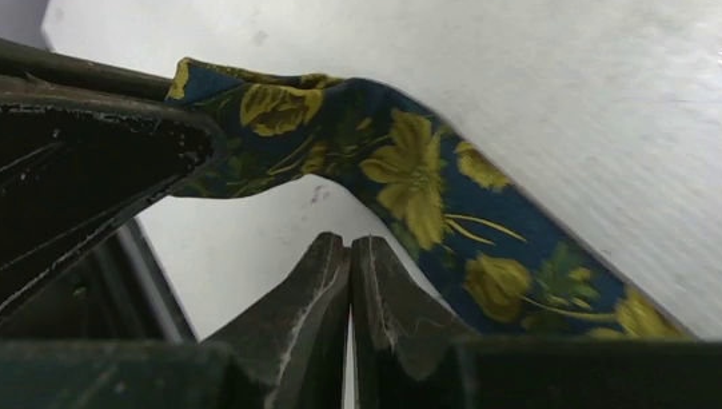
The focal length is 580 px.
1. What distance is the surface at (x=398, y=230) from the camera at? Report lengths in meters.
0.195
2. Which has the larger depth value, the surface at (x=525, y=40) or the surface at (x=381, y=50)?
surface at (x=381, y=50)
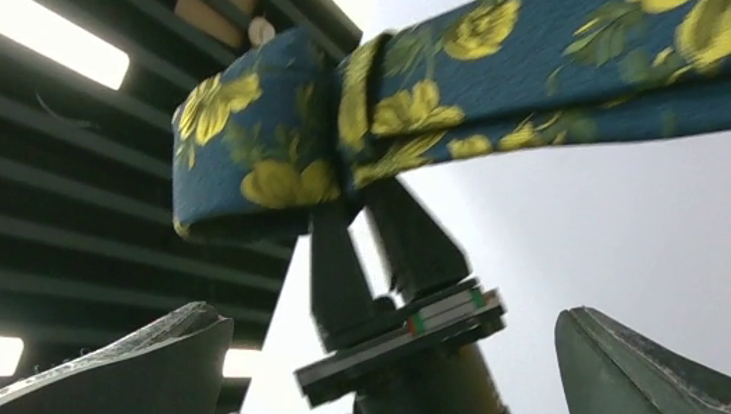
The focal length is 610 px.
3. What distance is the surface at (x=261, y=64) from the camera at? Report lengths in meters.
0.212
4. Which has the larger depth value, the surface at (x=462, y=361) or the surface at (x=163, y=225)?
surface at (x=163, y=225)
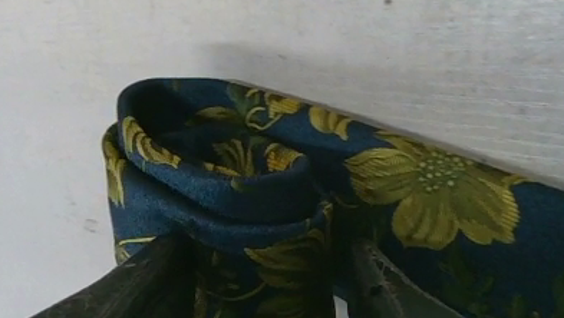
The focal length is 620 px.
5. What distance is the surface at (x=148, y=315) from the camera at? Report lengths in meters.
0.108
6. Which has the larger depth value, the surface at (x=161, y=209) or the surface at (x=38, y=159)?
surface at (x=38, y=159)
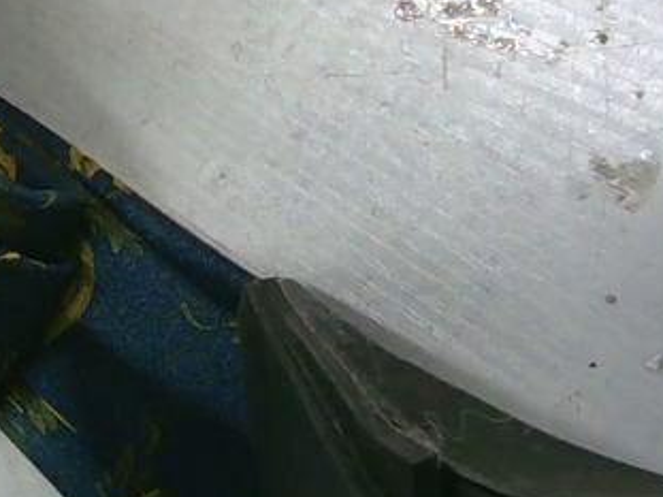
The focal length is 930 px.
7. What distance is the surface at (x=50, y=175) from the camera at? Report lengths in meters.
0.158
8. Which has the larger depth value, the surface at (x=316, y=312) or the surface at (x=192, y=325)?
surface at (x=192, y=325)
